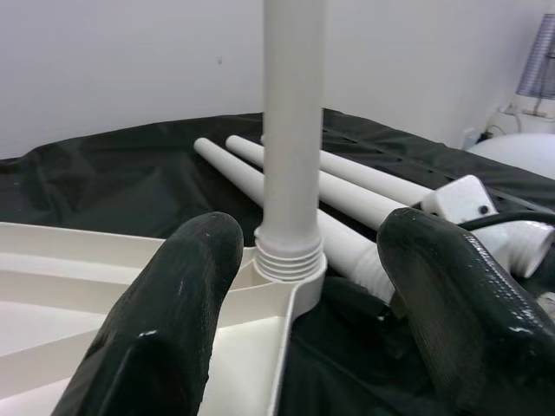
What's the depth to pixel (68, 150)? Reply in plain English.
Approximately 50.0 centimeters.

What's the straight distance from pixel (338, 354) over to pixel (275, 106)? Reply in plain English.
Around 17.4 centimeters.

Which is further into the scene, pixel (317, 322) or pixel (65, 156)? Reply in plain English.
Pixel (65, 156), I'd say.

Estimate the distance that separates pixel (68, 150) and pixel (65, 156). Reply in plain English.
1.2 centimeters

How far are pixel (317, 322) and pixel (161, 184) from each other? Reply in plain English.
Close to 30.4 centimeters.

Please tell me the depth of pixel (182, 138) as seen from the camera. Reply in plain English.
It's about 59.4 centimeters away.

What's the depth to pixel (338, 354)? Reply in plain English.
Close to 24.4 centimeters.

